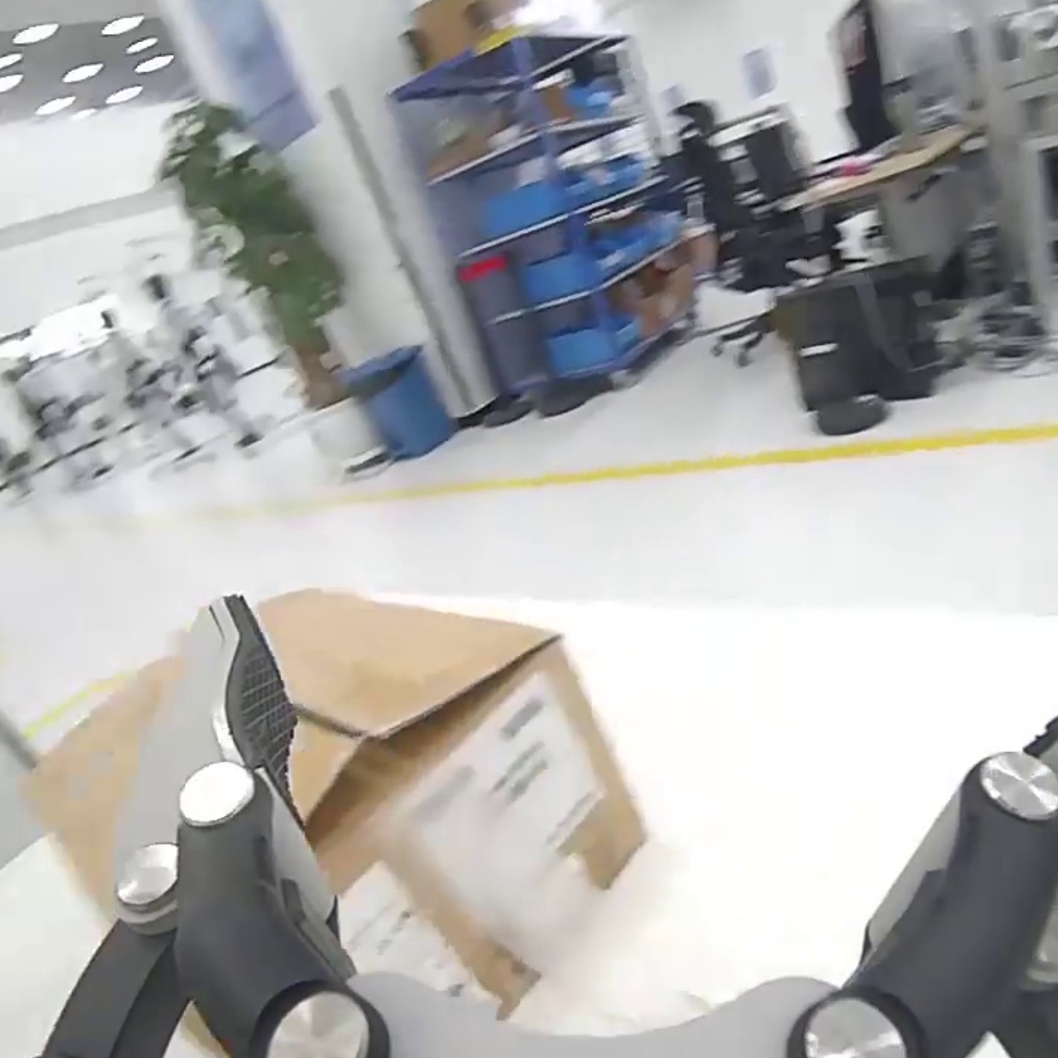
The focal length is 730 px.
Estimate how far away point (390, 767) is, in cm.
33.4
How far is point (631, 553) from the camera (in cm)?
208.0
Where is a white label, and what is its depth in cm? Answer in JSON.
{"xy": [499, 810], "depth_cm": 36.4}
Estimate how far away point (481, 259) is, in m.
3.463
